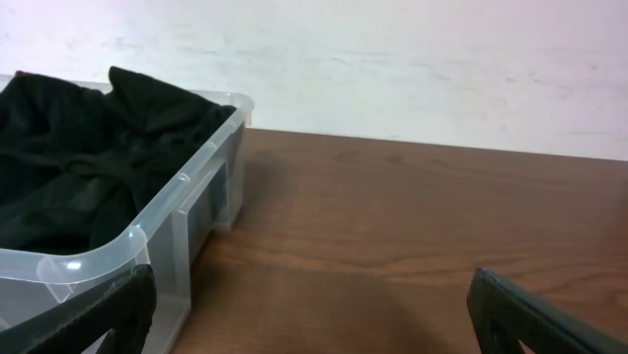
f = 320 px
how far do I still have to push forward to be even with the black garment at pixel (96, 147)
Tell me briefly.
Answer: 236 mm along the approach axis.
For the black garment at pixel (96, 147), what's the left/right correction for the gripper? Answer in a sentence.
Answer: That's 224 mm to the left.
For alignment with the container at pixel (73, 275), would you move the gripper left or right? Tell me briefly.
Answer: Left, as far as I can tell.
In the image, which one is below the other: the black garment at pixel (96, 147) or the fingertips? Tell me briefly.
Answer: The fingertips appear below the black garment at pixel (96, 147) in the image.
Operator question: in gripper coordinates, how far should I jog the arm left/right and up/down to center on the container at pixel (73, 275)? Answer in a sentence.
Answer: You'd move 110 mm to the left and 31 mm down.
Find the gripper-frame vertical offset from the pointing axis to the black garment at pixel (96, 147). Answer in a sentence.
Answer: It's 38 mm down in the gripper's frame.
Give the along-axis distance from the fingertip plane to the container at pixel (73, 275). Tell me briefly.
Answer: 41 mm forward.
